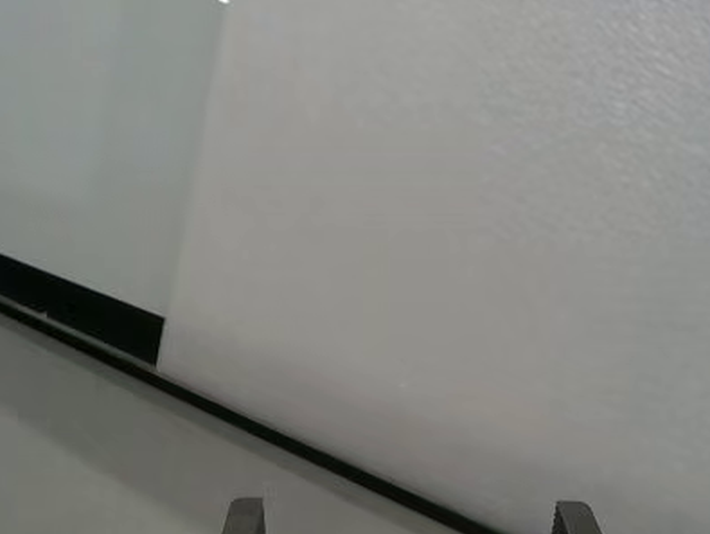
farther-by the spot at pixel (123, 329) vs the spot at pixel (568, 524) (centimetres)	48.5
